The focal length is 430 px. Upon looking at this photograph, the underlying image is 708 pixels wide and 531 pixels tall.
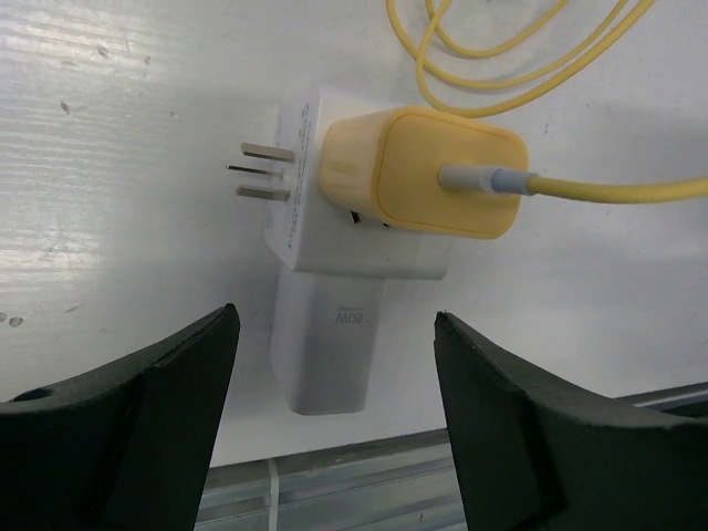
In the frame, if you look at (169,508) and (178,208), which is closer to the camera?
(169,508)

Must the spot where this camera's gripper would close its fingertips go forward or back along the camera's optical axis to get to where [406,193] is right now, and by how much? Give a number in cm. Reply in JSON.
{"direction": "back", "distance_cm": 4.8}

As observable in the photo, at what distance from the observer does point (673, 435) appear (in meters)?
0.042

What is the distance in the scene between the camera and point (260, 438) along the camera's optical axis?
0.221 metres

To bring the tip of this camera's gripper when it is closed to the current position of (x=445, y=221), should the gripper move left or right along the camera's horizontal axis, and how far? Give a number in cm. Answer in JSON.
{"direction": "right", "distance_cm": 2.9}

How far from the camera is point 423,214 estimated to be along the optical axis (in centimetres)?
10.3

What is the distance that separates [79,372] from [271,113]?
0.135 m

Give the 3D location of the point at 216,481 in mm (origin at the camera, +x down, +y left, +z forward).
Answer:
(108, 69, 218)

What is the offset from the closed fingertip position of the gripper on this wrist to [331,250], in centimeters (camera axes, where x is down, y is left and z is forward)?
(-2.3, 0.1, -0.7)

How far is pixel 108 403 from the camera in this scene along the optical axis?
7.2 centimetres

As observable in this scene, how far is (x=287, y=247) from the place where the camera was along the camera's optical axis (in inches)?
5.96

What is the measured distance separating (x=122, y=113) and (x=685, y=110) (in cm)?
31.3

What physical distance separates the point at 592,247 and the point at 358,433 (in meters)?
0.182

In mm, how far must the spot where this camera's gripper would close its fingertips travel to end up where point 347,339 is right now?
14

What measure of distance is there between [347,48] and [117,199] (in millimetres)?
113

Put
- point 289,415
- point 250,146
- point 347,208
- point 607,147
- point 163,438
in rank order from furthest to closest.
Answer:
point 607,147 > point 289,415 > point 250,146 > point 347,208 > point 163,438

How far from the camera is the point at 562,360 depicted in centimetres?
28.8

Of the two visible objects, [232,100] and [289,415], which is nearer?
[232,100]

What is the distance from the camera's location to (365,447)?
248 mm

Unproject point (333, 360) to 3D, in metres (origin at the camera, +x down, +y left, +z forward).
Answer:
(0.034, 0.007, 0.160)

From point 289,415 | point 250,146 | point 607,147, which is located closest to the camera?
point 250,146

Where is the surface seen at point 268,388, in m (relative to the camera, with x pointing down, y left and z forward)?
(0.060, 0.042, 0.215)

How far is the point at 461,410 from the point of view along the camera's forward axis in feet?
0.371

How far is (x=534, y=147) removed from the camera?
232mm

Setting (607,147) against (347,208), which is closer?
(347,208)

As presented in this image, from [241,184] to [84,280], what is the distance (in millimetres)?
74

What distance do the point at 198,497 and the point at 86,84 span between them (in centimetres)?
14.4
